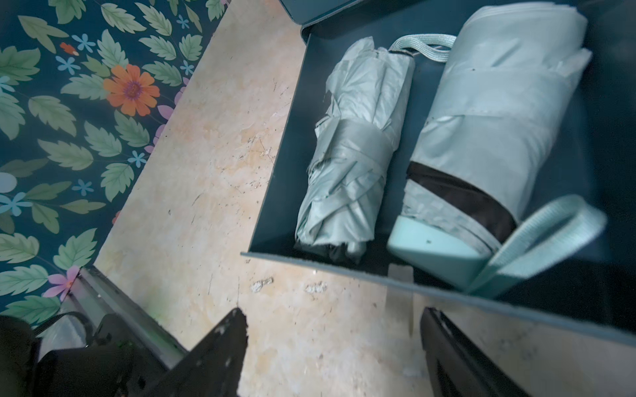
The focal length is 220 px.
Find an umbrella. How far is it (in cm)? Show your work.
Pixel: (358, 131)
Edges: (327, 257), (378, 48)
Size in the image = √((378 - 327)² + (257 - 48)²) = 215 px
Physical size ≈ 13.6 cm
Depth = focal length · physical size / size in the image = 220 · 13.6 / 215 = 13.9 cm
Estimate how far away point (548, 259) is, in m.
0.083
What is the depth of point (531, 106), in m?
0.113
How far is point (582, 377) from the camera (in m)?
0.099
